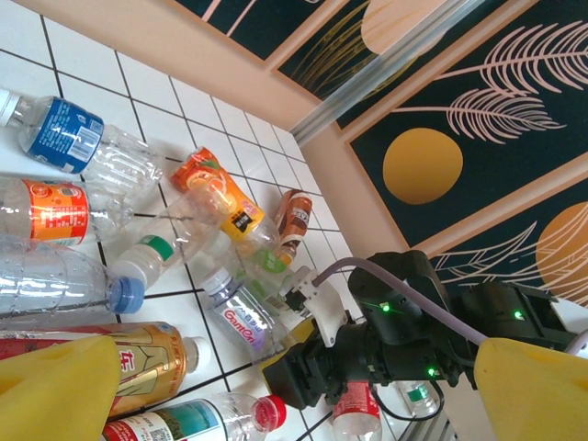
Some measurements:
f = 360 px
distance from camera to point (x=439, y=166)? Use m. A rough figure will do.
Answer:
0.81
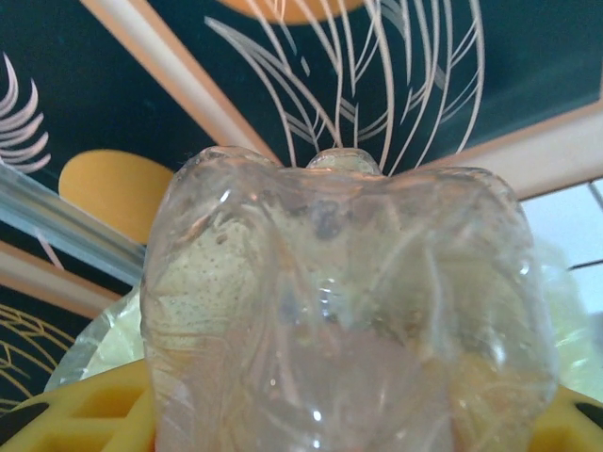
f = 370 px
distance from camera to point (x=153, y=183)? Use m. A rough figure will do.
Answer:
0.43
